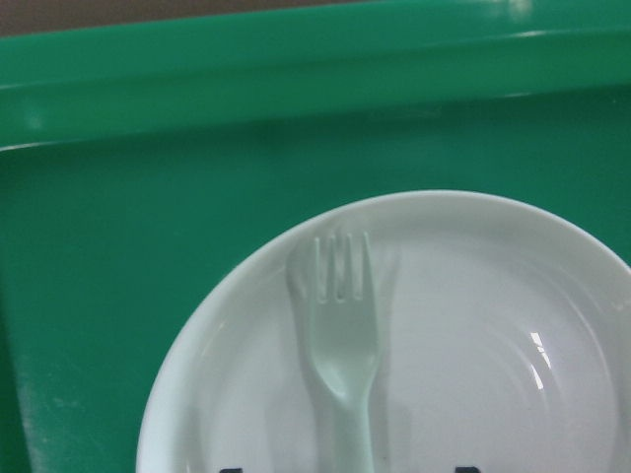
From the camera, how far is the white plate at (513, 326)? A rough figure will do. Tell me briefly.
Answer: Depth: 16 cm.
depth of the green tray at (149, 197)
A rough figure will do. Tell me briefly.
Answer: Roughly 15 cm.
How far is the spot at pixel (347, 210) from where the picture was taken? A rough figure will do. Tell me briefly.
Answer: 15 cm, roughly.
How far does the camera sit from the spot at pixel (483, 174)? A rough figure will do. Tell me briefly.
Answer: I'd estimate 16 cm.
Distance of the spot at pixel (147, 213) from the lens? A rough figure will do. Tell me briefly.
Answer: Depth: 15 cm.
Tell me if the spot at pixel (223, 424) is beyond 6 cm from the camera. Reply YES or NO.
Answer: YES.
